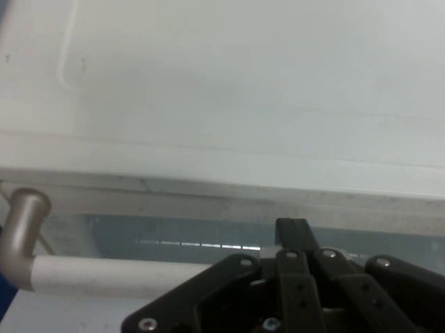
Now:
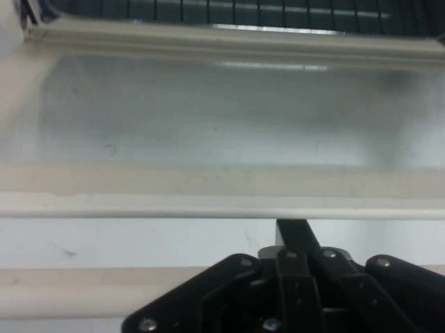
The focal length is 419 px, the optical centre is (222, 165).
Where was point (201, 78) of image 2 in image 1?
hidden
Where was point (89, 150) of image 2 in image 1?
out of view
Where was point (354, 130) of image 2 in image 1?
out of view
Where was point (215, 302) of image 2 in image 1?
on the gripper
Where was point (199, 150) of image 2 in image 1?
out of view
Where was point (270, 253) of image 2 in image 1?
on the gripper
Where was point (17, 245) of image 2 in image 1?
out of view
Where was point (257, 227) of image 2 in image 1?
out of view
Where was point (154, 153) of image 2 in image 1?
out of view
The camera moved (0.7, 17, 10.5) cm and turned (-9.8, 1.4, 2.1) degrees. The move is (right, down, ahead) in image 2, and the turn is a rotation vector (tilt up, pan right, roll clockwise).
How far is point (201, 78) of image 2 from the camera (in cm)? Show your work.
In image 1: hidden, so can't triangulate
Depth by eye ≈ 42.5 cm
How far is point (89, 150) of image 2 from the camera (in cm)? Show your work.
In image 1: out of view, so can't triangulate
Depth by eye ≈ 38.3 cm
